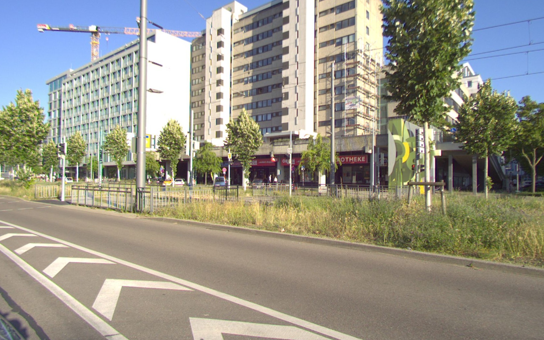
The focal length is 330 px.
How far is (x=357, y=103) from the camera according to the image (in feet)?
174

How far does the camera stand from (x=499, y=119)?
17.7 metres

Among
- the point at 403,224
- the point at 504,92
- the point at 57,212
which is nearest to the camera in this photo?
the point at 403,224

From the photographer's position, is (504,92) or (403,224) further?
(504,92)

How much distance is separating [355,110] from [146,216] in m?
47.8

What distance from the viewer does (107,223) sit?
10148 millimetres

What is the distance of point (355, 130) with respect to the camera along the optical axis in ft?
178

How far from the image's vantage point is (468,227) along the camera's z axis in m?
7.15

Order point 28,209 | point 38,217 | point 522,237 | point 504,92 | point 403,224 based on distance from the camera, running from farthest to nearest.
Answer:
point 504,92
point 28,209
point 38,217
point 403,224
point 522,237

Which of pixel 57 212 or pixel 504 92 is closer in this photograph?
pixel 57 212

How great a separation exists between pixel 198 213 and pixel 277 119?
5500cm

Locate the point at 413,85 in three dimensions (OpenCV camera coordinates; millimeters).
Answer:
(3404, -1972, 7936)

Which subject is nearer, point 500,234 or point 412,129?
point 500,234

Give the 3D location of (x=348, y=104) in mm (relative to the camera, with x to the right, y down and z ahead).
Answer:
(12538, -10345, 54006)

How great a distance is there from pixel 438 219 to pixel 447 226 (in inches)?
18.8

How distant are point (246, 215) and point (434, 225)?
463 centimetres

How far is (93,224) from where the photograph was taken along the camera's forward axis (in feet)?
32.5

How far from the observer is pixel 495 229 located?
664 cm

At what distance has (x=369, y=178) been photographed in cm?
4650

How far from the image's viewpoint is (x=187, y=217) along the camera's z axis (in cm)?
1029

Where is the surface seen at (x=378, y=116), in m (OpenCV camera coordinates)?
(19.25, -9.44, 60.00)

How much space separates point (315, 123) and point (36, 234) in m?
53.8

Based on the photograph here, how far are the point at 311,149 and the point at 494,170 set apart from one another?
26.5m
